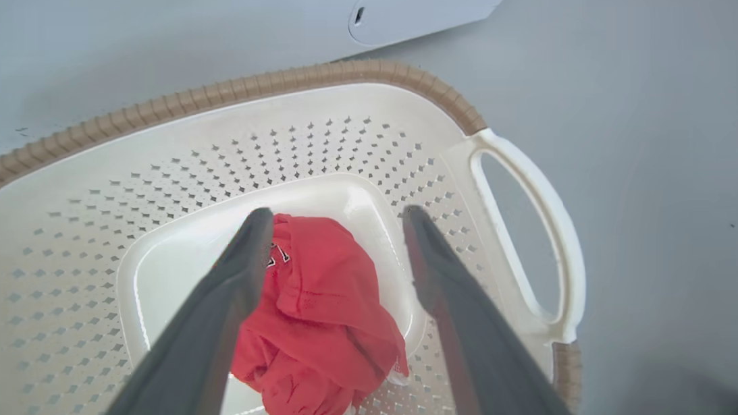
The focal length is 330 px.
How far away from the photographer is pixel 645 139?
38.0 cm

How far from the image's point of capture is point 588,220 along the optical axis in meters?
0.359

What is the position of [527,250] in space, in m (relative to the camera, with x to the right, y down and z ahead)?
(0.155, 0.043, 0.342)

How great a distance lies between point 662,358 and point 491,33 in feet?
1.259

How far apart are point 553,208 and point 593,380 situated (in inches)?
10.36

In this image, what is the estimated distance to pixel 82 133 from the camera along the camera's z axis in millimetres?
152

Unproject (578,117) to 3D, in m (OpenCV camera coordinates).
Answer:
(0.225, -0.097, 0.372)

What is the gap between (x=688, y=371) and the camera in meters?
0.358

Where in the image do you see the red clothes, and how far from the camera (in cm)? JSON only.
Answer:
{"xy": [320, 315], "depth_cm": 21.0}

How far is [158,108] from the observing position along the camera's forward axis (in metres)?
0.159

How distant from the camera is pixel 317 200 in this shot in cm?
31.5

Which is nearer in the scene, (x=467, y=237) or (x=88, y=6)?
(x=88, y=6)

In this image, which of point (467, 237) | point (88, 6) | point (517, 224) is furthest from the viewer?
point (517, 224)

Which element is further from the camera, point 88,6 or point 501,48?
point 501,48

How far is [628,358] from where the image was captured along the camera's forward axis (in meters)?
0.349

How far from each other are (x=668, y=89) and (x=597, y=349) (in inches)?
12.00

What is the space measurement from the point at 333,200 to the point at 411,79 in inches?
6.17

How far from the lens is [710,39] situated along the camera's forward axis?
1.346 ft
